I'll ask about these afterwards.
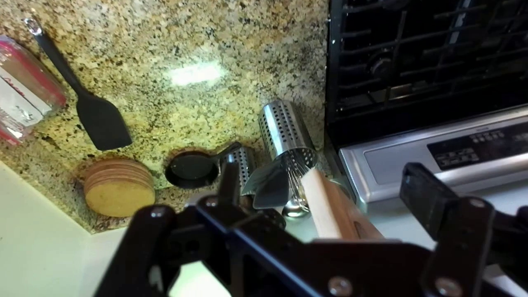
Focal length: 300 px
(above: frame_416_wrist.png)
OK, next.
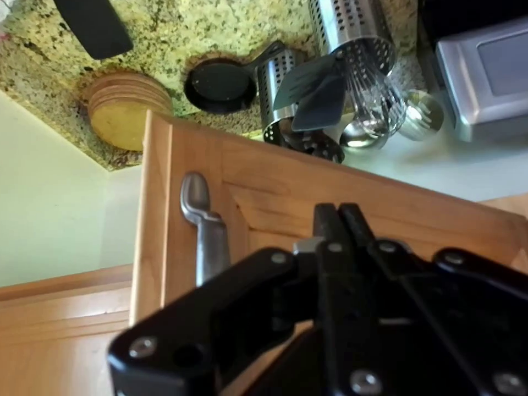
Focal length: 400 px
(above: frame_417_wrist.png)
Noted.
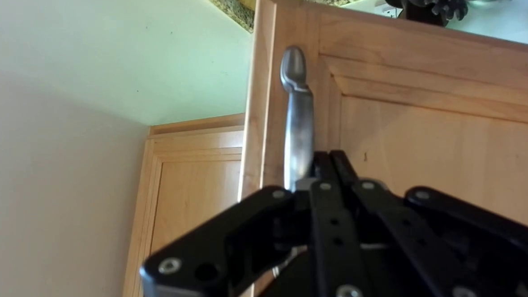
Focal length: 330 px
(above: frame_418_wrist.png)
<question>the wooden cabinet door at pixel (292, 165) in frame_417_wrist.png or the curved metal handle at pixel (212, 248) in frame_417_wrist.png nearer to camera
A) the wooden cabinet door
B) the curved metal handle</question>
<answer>B</answer>
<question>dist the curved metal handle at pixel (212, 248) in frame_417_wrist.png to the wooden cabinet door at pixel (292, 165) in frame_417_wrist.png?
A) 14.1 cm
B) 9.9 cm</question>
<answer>B</answer>
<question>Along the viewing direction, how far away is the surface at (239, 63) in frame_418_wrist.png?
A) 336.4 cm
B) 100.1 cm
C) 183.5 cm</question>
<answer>B</answer>
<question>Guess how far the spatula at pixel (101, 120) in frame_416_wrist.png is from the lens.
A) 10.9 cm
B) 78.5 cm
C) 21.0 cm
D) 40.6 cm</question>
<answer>B</answer>
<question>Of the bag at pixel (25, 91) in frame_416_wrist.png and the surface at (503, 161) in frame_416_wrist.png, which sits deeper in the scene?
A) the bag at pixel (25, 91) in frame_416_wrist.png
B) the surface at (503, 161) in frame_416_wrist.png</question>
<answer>B</answer>
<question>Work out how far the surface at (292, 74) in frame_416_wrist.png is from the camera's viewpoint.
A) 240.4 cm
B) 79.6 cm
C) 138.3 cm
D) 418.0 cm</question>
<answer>B</answer>
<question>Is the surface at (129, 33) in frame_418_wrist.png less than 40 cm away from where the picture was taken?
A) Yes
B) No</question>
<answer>B</answer>
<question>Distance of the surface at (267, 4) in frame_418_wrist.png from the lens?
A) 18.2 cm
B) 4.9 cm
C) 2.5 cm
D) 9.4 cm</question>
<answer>A</answer>
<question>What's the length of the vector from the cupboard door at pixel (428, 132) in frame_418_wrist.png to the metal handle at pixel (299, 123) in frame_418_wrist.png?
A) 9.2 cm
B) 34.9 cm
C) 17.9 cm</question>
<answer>A</answer>
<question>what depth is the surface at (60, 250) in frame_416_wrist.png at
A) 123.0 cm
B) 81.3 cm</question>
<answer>B</answer>
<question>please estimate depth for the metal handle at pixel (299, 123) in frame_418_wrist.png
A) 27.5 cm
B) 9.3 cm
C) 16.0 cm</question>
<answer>C</answer>
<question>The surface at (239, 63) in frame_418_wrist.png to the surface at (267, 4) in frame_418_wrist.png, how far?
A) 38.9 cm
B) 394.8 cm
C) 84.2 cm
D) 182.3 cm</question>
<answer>C</answer>
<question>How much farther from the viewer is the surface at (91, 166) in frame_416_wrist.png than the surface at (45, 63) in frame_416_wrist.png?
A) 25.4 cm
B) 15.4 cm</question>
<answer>A</answer>
